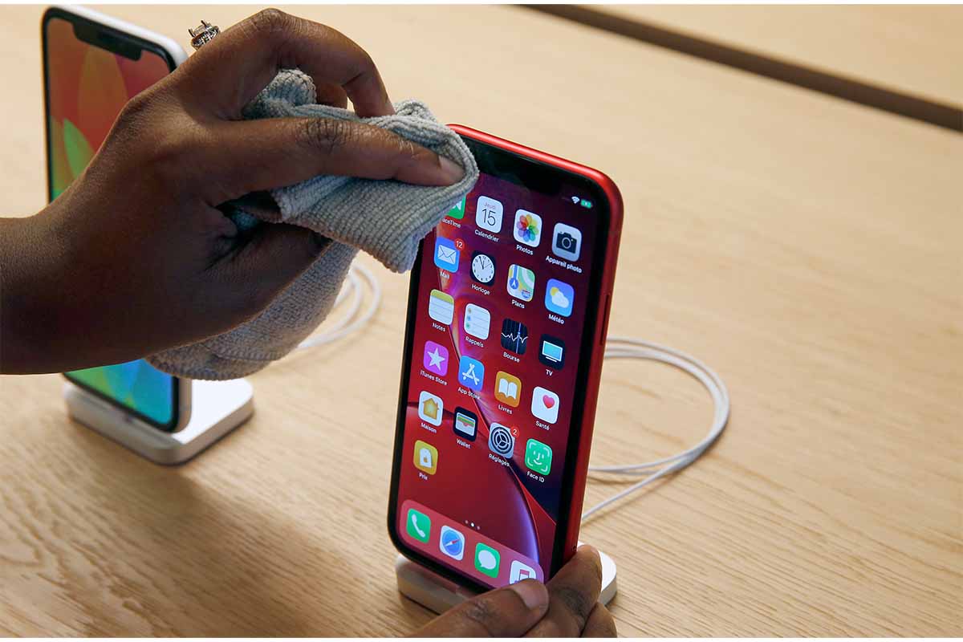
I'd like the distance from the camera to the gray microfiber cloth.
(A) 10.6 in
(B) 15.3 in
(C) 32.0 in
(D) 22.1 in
D
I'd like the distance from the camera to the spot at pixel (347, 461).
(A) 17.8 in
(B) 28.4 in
B
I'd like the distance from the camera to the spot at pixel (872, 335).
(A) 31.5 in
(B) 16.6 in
A
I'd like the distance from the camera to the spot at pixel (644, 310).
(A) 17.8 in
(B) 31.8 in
B
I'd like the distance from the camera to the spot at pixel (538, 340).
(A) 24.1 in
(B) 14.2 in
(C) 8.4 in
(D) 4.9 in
A
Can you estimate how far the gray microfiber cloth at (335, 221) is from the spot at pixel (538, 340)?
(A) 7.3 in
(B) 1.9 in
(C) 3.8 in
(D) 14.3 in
C
